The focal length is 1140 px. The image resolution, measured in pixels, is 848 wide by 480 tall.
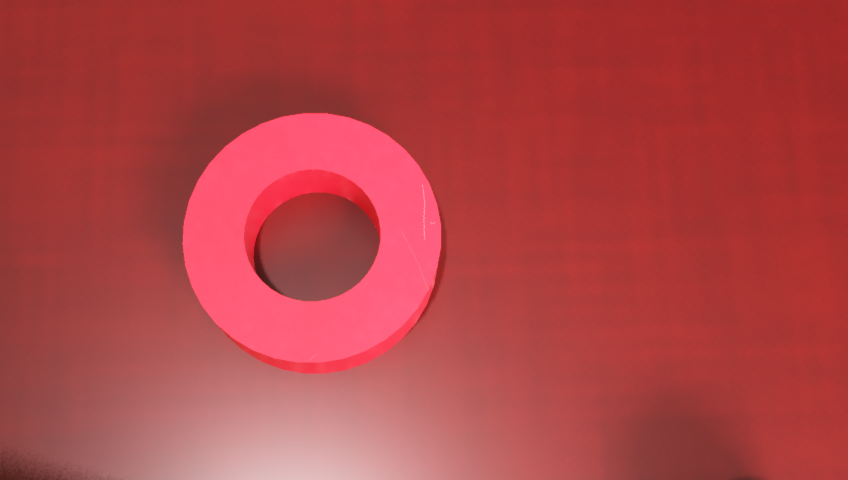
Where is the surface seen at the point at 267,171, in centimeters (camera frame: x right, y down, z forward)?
(-3.7, -1.6, 27.0)

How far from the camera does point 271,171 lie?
0.885 feet

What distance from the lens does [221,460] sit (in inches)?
10.70

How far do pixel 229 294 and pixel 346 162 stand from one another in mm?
42

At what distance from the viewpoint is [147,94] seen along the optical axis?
294mm

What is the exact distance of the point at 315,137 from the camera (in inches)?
10.71

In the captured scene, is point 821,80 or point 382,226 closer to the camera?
point 382,226

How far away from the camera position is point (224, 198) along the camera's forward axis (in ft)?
0.879

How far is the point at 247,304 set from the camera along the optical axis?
26.2cm

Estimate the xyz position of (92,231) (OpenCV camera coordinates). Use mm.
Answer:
(-83, -2, 285)

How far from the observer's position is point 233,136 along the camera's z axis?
0.292m

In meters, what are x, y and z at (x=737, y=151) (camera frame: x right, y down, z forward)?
(0.081, -0.023, 0.294)

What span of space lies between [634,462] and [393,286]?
0.073m

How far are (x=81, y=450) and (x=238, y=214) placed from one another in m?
0.068

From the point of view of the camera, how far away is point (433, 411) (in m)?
0.276

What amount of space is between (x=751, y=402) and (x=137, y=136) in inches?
6.61

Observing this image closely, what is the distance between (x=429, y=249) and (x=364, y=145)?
0.098ft

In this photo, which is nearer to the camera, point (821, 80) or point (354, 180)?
point (354, 180)

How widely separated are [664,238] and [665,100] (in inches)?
1.47

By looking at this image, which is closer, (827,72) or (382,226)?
(382,226)

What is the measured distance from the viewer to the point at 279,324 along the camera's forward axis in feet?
0.856
